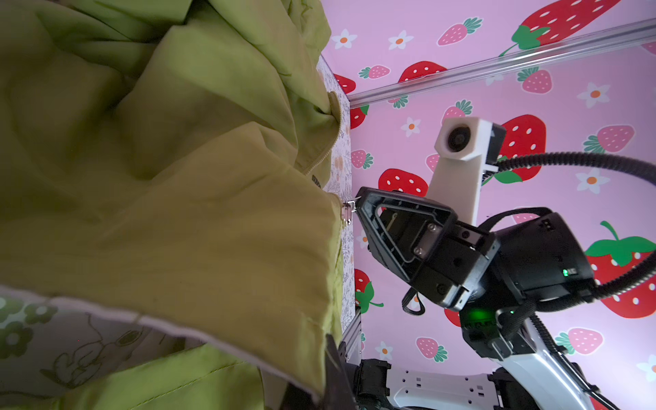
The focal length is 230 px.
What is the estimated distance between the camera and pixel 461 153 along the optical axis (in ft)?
0.625

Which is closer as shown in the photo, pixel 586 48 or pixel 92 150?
pixel 92 150

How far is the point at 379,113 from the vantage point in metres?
0.841

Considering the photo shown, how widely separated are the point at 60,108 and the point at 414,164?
32.21 inches

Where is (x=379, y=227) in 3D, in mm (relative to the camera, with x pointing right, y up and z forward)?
(46, -9, 174)

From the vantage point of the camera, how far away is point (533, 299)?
20.8cm

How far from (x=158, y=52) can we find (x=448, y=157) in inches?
9.26

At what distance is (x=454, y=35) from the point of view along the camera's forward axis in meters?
0.590

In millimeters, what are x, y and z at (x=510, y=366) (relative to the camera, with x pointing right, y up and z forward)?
(228, -167, 270)

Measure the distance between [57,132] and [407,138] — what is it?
0.837 meters

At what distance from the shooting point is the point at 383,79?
762 millimetres

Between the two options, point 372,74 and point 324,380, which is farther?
point 372,74

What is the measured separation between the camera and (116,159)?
162 millimetres

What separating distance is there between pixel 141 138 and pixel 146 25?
7.2 cm

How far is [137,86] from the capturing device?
0.532 ft

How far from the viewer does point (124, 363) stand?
0.538 ft

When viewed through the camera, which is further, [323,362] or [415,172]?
[415,172]

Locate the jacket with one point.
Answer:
(178, 213)
